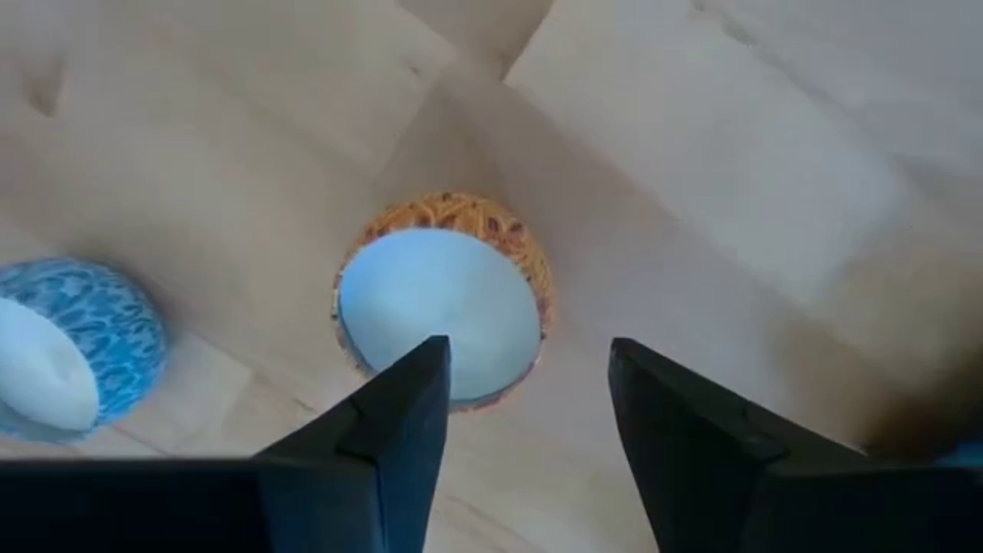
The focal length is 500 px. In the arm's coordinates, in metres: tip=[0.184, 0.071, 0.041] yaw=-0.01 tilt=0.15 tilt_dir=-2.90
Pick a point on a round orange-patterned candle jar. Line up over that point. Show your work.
Round orange-patterned candle jar: pixel (446, 271)
Where the gripper would land: (542, 313)
Offset right in the image ≈ -0.025 m
Offset up in the image ≈ 0.010 m
Image right, in the arm's axes = (cos(yaw), sin(yaw)) = (cos(-0.01), sin(-0.01)) = (1.000, -0.010)
Image up, in the arm's axes = (-sin(yaw), cos(yaw)) = (0.010, 1.000)
Move = offset right × image right + offset up × image up = -0.025 × (1.000, -0.010) + 0.010 × (0.010, 1.000) = (-0.025, 0.010) m
Target = tip + move = (0.184, 0.071) + (-0.025, 0.010) = (0.159, 0.081) m
Distance to move = √((-0.025)² + 0.010²) = 0.027 m
Lined up before the move (within 0.02 m)? 0.027 ≥ 0.02, so no
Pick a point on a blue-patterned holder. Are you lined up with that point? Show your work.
Blue-patterned holder: pixel (72, 291)
Where the gripper would land: (542, 313)
Offset right in the image ≈ -0.149 m
Offset up in the image ≈ -0.006 m, after correcting for the viewing angle (in raw pixels, the point is above the landing spot)
Image right, in the arm's axes = (cos(yaw), sin(yaw)) = (cos(-0.01), sin(-0.01)) = (1.000, -0.010)
Image up, in the arm's axes = (-sin(yaw), cos(yaw)) = (0.010, 1.000)
Move = offset right × image right + offset up × image up = -0.149 × (1.000, -0.010) + (-0.006) × (0.010, 1.000) = (-0.149, -0.005) m
Target = tip + move = (0.184, 0.071) + (-0.149, -0.005) = (0.035, 0.066) m
Distance to move = √((-0.149)² + (-0.005)²) = 0.149 m
Lined up (within 0.02 m)? 0.149 ≥ 0.02, so no
